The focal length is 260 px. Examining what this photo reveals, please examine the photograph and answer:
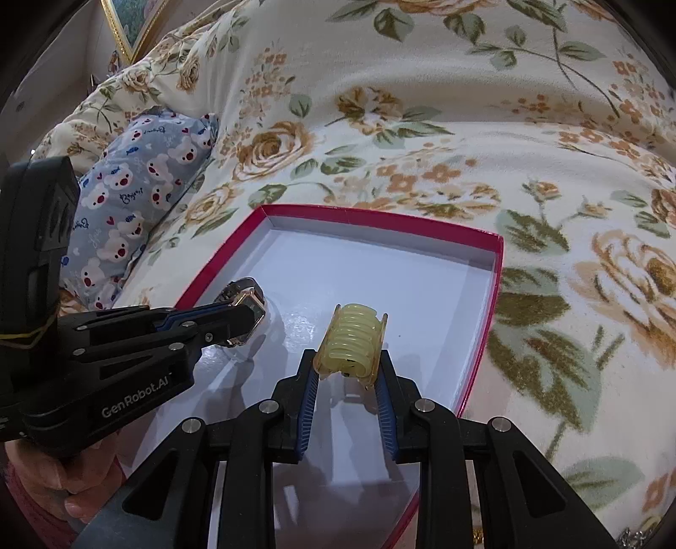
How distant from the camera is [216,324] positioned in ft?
0.44

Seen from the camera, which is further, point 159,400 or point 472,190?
point 472,190

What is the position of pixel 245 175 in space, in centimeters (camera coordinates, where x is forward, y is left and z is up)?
(42.4, 18.1, 21.1)

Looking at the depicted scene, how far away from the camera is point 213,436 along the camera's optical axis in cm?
6.4

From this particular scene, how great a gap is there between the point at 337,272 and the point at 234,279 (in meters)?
0.10

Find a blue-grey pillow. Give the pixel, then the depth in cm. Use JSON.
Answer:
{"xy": [140, 198], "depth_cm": 41.2}

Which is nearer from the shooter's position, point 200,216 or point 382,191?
point 382,191

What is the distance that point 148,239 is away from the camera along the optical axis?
47.8 centimetres

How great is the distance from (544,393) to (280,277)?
203 millimetres

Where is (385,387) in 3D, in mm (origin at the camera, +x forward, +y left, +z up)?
(93, -16, -37)

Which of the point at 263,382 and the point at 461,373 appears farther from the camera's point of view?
the point at 263,382

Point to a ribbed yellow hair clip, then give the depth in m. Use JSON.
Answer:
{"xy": [350, 338], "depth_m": 0.110}

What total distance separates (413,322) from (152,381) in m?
0.14

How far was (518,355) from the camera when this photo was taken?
11.9 cm

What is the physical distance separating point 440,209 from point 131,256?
23.30 inches

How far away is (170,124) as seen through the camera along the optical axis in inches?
17.41

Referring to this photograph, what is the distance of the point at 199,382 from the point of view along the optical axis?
16.6cm

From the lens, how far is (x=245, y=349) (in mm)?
174

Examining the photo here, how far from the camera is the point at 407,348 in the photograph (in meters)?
0.14
